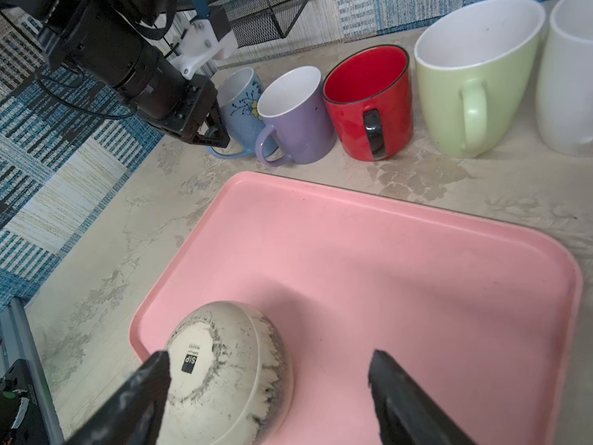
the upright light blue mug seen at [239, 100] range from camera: 0.336 m.
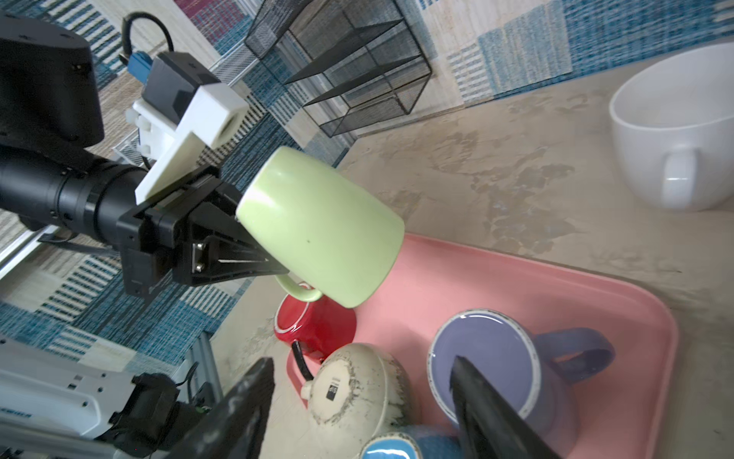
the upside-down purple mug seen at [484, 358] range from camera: 0.174 m.
